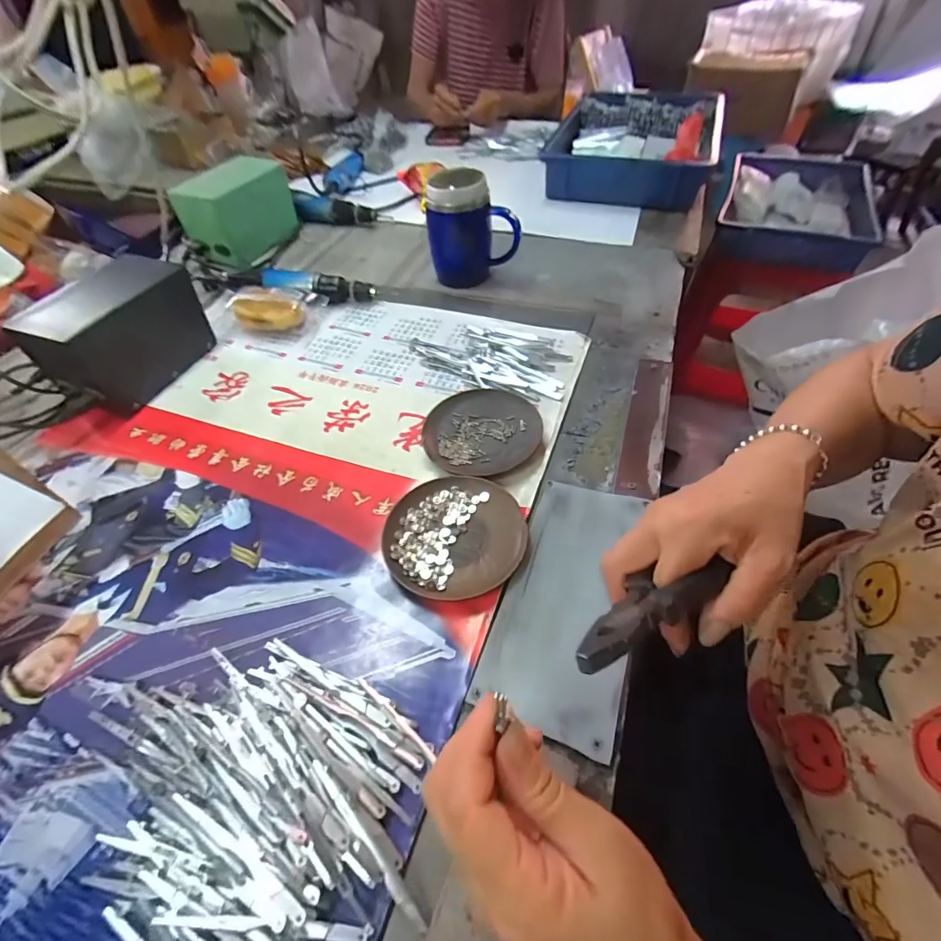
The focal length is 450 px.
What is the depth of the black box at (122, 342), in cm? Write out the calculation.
Endpoints: (38, 366), (191, 278)
Physical span: about 20.0 cm
Span in the image = sqrt((191 - 38)^2 + (366 - 278)^2) = 177 px
Depth = focal length * physical span / span in the image = 450 * 20.0 / 177 = 50.8 cm
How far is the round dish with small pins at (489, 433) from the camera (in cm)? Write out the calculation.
Endpoints: (421, 433), (543, 433)
Physical span: about 12.2 cm
Span in the image = 543 - 421 = 122 px
Depth = focal length * physical span / span in the image = 450 * 12.2 / 122 = 45.0 cm
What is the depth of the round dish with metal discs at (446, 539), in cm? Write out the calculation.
Endpoints: (381, 538), (527, 538)
Physical span: about 12.3 cm
Span in the image = 527 - 381 = 146 px
Depth = focal length * physical span / span in the image = 450 * 12.3 / 146 = 37.9 cm
